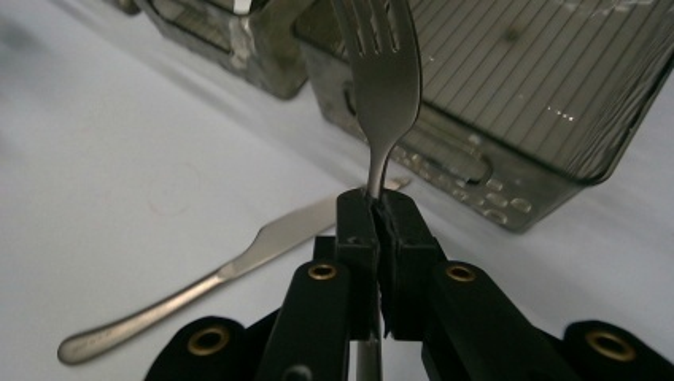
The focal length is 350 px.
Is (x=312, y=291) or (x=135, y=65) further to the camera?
(x=135, y=65)

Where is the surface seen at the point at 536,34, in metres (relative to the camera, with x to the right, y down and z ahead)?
(0.139, -0.109, 0.238)

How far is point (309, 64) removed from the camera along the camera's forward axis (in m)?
0.185

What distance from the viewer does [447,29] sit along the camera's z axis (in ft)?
0.825

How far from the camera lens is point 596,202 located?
189mm

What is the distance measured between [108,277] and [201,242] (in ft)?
0.211

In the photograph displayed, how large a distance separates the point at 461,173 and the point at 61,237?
0.265 m

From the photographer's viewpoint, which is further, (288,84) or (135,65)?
(135,65)

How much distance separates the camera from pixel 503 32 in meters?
0.243

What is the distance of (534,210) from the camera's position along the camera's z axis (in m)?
0.155

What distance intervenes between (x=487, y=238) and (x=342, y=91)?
0.370ft

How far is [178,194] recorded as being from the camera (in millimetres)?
234

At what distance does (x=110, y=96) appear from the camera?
28.1 centimetres

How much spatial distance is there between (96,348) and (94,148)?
0.147 metres

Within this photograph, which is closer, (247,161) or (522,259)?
(522,259)

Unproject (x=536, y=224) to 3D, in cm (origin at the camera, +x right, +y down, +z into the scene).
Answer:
(11.0, 1.9, 18.9)

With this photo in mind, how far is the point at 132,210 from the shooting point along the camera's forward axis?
0.236 metres
